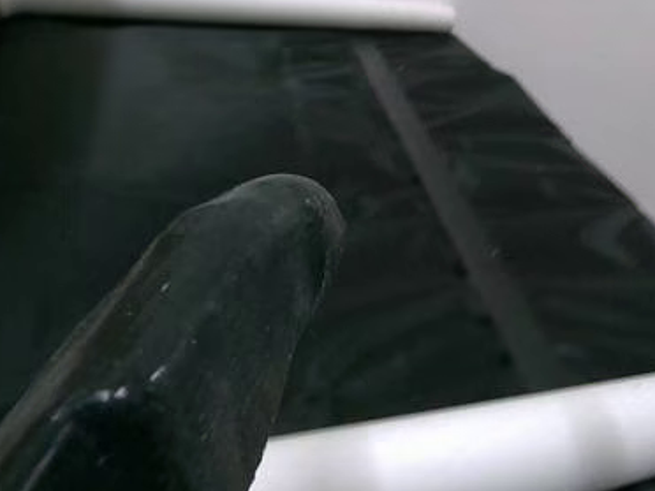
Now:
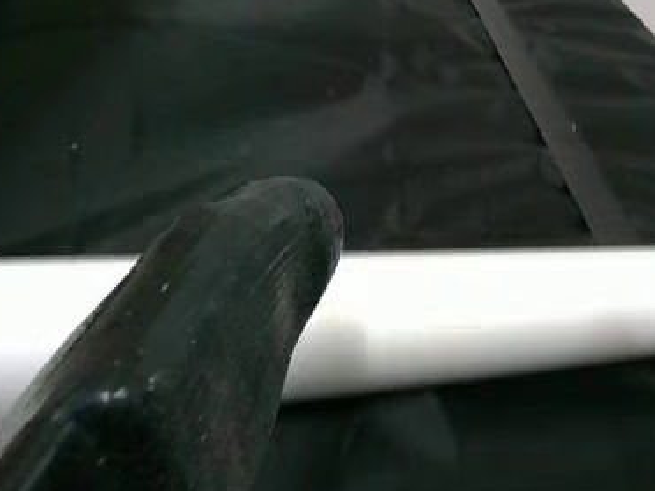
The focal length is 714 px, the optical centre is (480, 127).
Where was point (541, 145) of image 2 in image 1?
[463, 275]
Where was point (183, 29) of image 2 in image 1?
[95, 186]
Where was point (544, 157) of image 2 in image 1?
[467, 288]
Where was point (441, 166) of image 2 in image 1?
[361, 312]
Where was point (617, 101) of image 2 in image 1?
[537, 217]
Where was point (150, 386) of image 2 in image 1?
on the gripper
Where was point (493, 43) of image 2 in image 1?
[414, 166]
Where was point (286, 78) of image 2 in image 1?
hidden
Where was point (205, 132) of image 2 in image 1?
hidden
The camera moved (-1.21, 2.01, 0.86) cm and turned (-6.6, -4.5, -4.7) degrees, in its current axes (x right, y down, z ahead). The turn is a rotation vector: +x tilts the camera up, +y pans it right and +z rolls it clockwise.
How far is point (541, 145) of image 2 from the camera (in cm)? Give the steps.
In image 1: (463, 275)
Lens distortion: small
Without the rotation = (463, 275) rotated by (6.6, 4.5, 4.7) degrees = (510, 191)
Disparity in y = 191 − 145 = 46 px
Pixels from centre = 191 − 127 = 64 px
Depth = (focal length × move down − pixels from centre × move ahead) / disparity = (714 × 2.01 − 64 × 0.86) / 46 = (1435.14 − 55.04) / 46 = 1380.1 / 46 = 30.0 cm
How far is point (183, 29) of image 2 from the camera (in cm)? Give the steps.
In image 1: (95, 186)
Lens distortion: small
Without the rotation = (95, 186) rotated by (6.6, 4.5, 4.7) degrees = (165, 75)
Disparity in y = 75 − 29 = 46 px
Pixels from centre = 75 − 127 = -52 px
Depth = (focal length × move down − pixels from centre × move ahead) / disparity = (714 × 2.01 − (-52) × 0.86) / 46 = (1435.14 − (-44.72)) / 46 = 1479.86 / 46 = 32.2 cm
